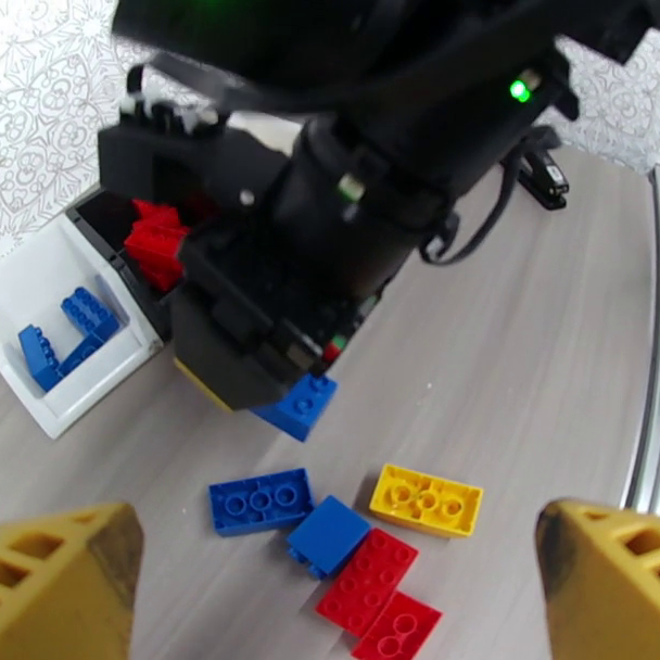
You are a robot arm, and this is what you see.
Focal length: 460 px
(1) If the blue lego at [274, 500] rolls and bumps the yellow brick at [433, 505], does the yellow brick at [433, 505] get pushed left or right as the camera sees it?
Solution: right
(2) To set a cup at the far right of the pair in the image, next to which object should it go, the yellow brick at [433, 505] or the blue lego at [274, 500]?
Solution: the yellow brick
